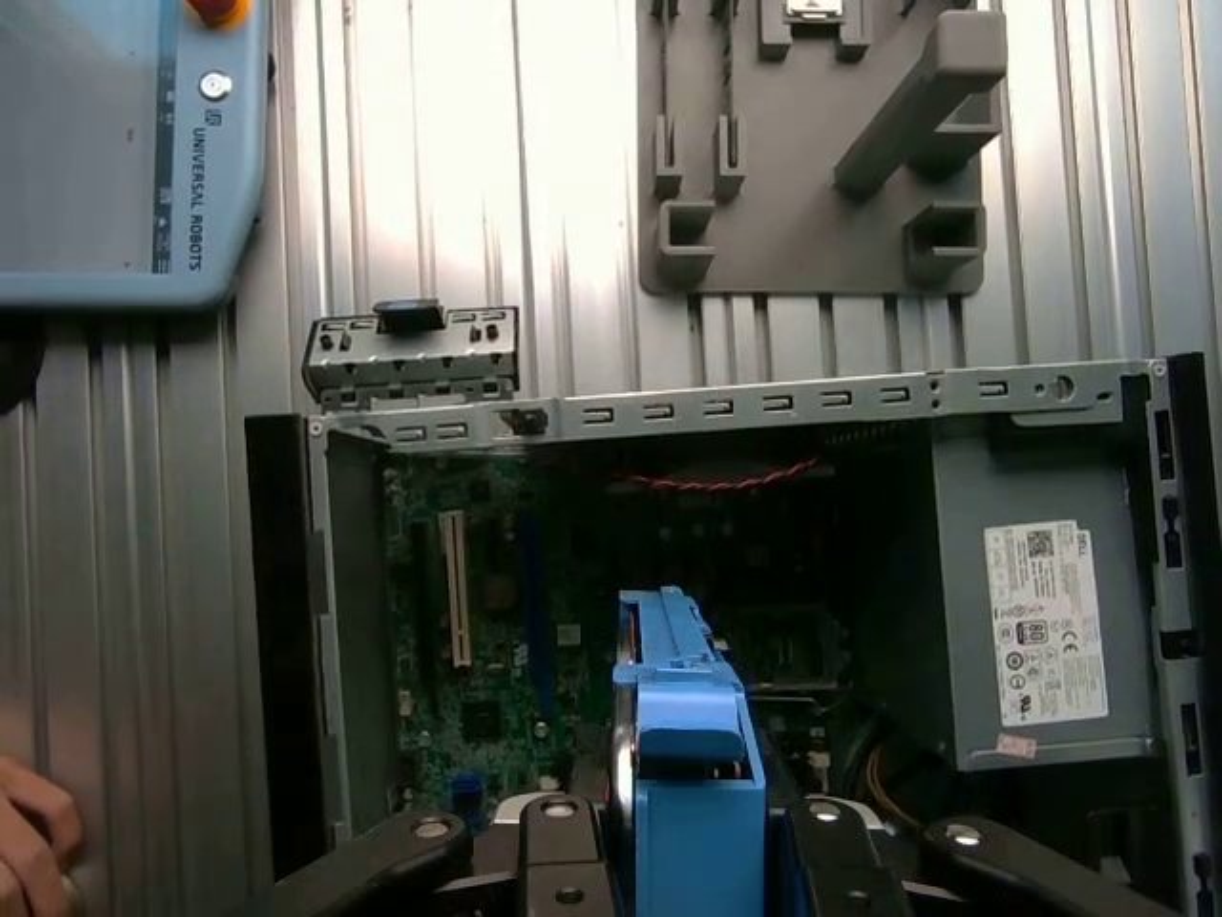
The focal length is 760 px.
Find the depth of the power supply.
293 millimetres, roughly.
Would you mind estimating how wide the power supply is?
120 millimetres wide.
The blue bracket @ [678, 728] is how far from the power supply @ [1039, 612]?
About 235 millimetres apart.
